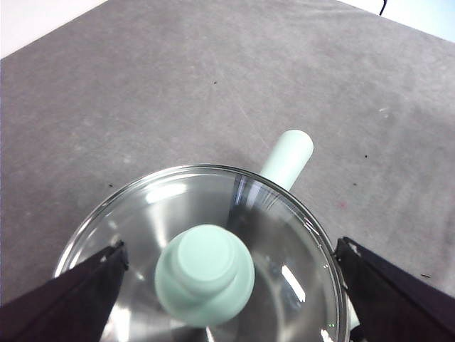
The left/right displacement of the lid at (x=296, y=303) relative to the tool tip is 0.034 m right.
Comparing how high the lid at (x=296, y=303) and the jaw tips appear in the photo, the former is lower.
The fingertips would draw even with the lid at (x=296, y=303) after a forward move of 0.038 m.
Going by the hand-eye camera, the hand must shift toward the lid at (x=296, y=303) down.
